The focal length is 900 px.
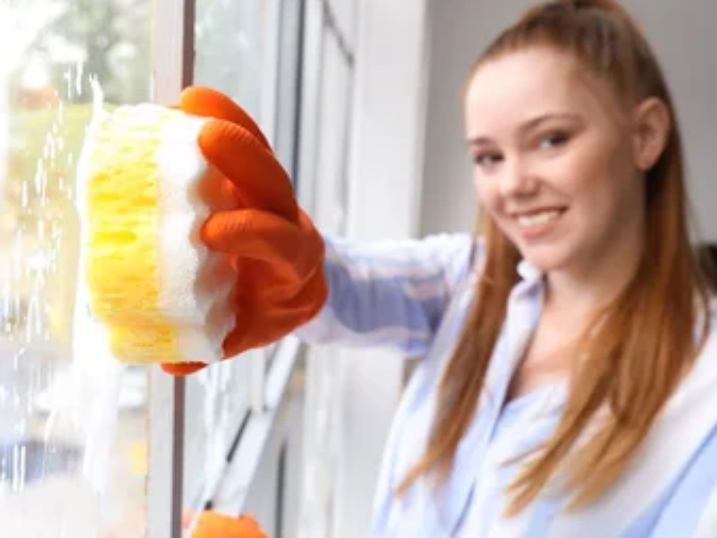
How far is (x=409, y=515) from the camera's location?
3.01 ft

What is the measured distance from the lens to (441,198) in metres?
4.16

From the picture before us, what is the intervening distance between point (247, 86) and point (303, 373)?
0.68 m

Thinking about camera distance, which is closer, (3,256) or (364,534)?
(3,256)

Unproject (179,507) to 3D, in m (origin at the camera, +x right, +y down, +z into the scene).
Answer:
(-0.11, 0.14, 0.53)

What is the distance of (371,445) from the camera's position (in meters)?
2.05

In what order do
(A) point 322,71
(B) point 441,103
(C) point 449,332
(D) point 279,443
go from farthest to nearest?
(B) point 441,103, (A) point 322,71, (D) point 279,443, (C) point 449,332

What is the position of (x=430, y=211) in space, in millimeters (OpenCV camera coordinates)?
(329, -267, 4217)

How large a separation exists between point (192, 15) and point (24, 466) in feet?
0.75

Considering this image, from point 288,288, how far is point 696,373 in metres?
0.44

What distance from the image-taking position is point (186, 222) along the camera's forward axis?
1.11 ft

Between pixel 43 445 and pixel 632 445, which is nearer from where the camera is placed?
pixel 43 445

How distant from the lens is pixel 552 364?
2.95 ft

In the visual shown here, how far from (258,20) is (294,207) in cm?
61

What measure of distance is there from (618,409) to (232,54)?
1.53ft

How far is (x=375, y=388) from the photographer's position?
2015mm

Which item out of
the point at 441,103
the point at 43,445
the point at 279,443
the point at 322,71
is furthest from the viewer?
the point at 441,103

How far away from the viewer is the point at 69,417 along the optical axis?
0.39 m

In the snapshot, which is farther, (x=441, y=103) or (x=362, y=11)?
(x=441, y=103)

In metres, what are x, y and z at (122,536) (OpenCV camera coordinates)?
(-0.15, 0.17, 0.56)

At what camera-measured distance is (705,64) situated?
4.20m

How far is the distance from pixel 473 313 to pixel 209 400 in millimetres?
303

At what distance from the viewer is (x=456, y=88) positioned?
162 inches
